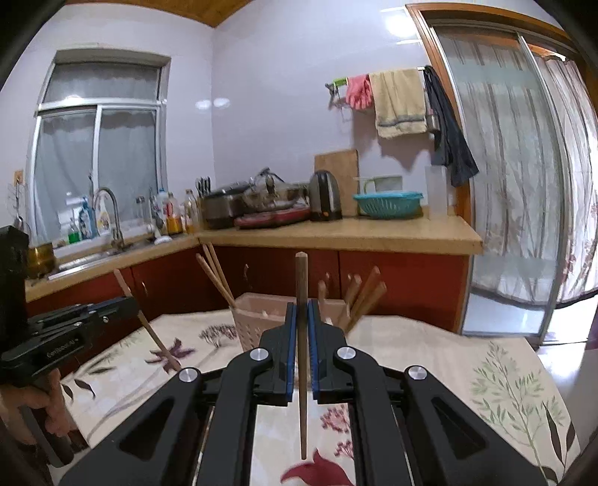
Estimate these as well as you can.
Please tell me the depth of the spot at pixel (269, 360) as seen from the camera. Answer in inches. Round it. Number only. 3
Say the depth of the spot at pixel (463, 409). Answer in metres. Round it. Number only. 0.04
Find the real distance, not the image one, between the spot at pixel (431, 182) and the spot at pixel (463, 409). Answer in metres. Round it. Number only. 0.90
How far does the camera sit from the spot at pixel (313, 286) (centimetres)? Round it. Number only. 75
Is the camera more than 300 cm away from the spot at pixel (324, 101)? No.
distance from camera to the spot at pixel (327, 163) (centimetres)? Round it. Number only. 117
